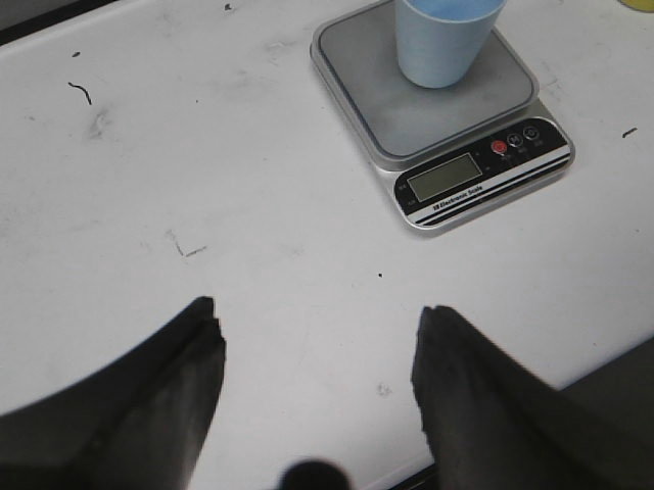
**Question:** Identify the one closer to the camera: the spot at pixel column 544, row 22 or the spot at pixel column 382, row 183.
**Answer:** The spot at pixel column 382, row 183.

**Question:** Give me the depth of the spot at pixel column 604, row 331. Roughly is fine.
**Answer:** 35 centimeters.

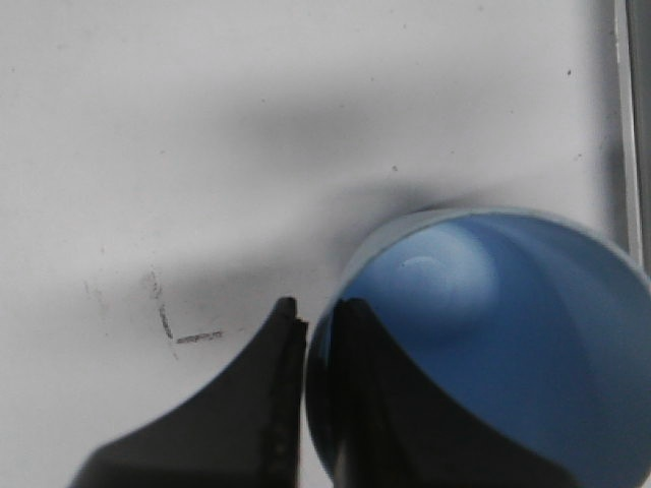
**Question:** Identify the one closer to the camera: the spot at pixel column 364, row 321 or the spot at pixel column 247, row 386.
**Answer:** The spot at pixel column 247, row 386.

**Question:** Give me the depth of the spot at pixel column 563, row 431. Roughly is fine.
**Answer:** 14 centimeters.

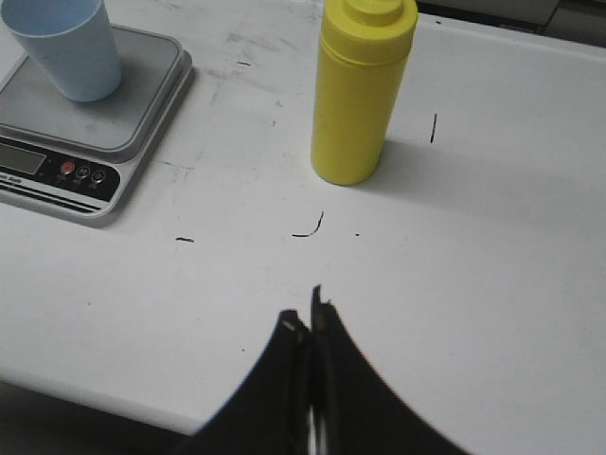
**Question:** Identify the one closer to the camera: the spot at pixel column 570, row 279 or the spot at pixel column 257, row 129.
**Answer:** The spot at pixel column 570, row 279.

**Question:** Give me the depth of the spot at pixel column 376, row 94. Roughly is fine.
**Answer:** 32 centimeters.

